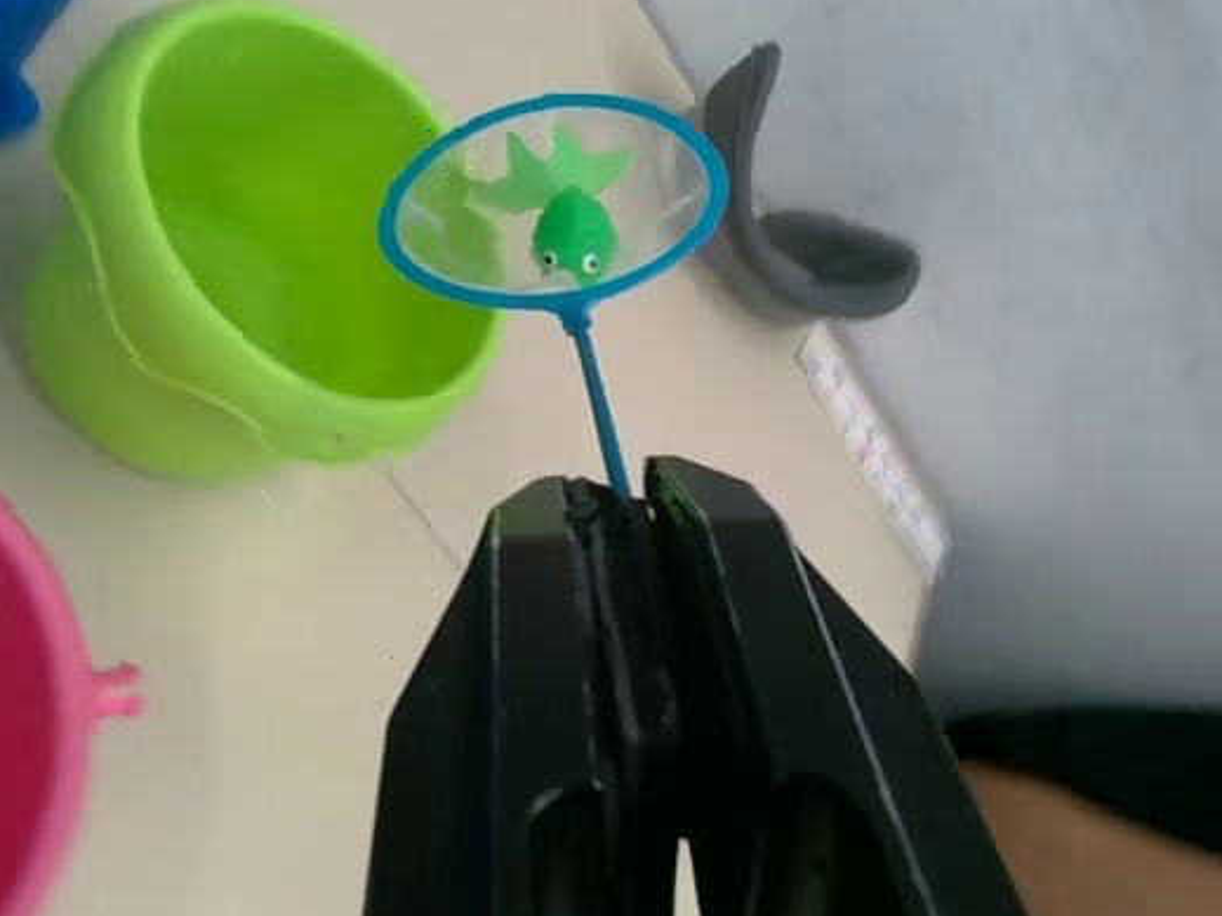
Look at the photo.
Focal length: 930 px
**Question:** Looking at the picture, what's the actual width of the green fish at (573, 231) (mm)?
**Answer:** Best guess: 17 mm.

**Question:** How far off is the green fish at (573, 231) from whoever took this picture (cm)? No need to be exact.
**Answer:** Close to 19 cm.

